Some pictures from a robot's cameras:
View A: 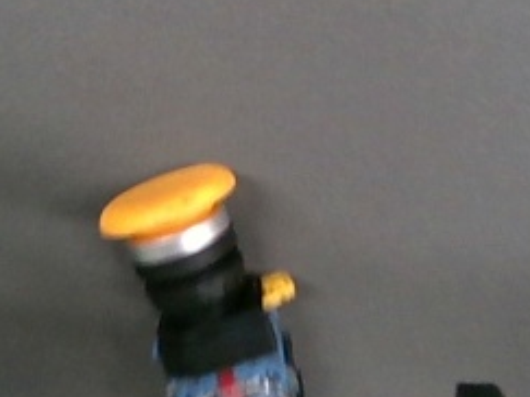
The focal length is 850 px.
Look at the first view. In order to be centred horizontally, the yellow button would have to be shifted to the right.
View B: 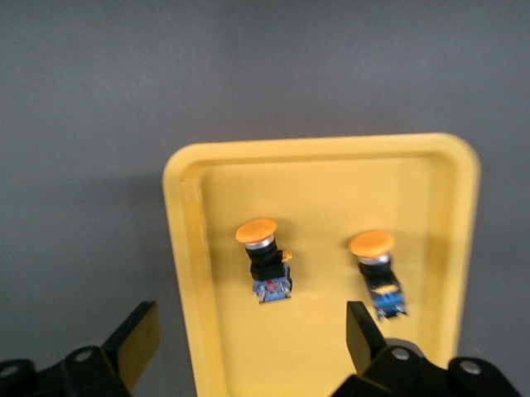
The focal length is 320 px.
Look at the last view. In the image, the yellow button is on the right.
